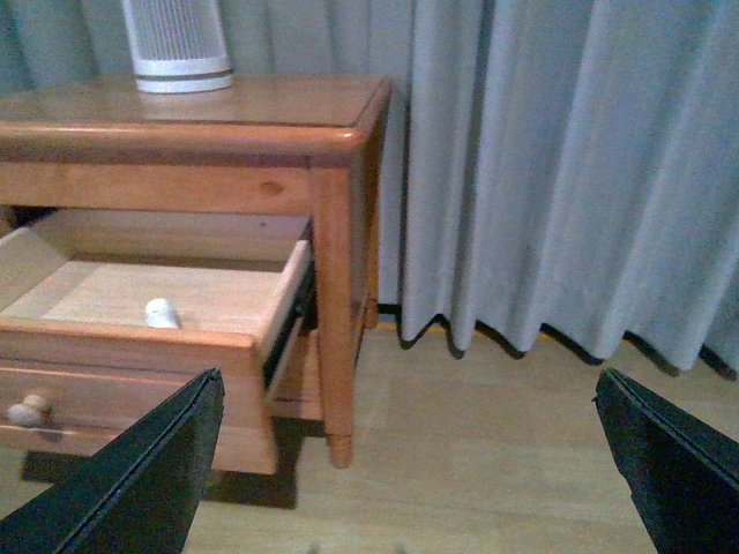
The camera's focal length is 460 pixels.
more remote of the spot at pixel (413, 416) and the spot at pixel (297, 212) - The spot at pixel (413, 416)
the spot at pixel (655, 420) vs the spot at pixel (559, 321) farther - The spot at pixel (559, 321)
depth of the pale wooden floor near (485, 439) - 0.75 metres
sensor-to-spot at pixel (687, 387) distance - 0.85 metres
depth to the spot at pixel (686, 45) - 0.61 metres
